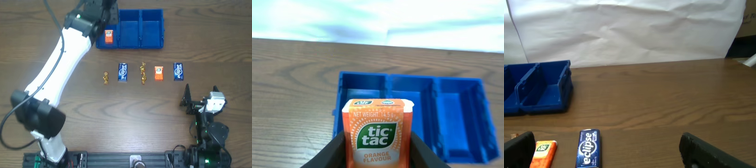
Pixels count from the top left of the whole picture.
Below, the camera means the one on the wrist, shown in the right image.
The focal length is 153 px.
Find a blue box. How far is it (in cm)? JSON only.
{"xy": [588, 149], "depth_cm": 26.1}
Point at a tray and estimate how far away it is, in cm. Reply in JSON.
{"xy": [544, 95], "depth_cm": 45.4}
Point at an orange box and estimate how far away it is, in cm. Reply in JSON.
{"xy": [544, 151], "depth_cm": 26.8}
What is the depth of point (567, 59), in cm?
60.1
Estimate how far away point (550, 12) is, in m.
0.508
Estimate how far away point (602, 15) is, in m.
0.521
